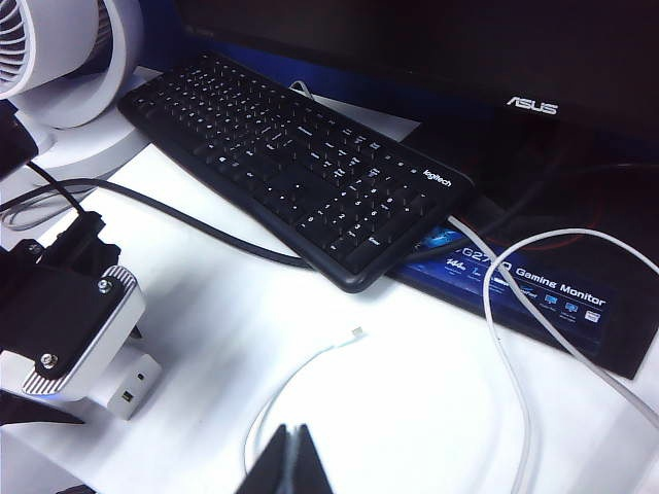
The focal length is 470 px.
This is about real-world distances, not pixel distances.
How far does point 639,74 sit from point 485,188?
0.571ft

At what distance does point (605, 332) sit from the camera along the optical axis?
13.11 inches

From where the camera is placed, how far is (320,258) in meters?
0.381

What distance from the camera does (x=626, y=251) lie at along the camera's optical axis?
0.371 metres

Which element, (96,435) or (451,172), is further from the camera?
(451,172)

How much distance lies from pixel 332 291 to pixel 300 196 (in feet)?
0.310

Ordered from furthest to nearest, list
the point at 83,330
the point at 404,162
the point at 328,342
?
the point at 404,162, the point at 328,342, the point at 83,330

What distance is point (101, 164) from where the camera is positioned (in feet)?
1.865

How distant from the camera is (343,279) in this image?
365 millimetres

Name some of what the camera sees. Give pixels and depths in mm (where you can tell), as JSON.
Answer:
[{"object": "Type-C charging cable", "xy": [284, 383]}, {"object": "keyboard", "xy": [300, 166], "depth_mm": 451}]

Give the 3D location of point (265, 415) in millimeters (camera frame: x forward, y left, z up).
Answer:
(337, 50, -122)

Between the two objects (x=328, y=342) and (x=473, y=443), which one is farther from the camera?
(x=328, y=342)

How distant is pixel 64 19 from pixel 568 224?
0.512 metres

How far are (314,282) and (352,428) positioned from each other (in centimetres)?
12.7

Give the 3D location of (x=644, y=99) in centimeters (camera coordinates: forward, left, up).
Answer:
(25.2, -16.5, 7.8)

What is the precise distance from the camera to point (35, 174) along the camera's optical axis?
0.568 metres

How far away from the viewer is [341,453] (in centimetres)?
31.5

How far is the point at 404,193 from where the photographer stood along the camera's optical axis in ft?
1.326
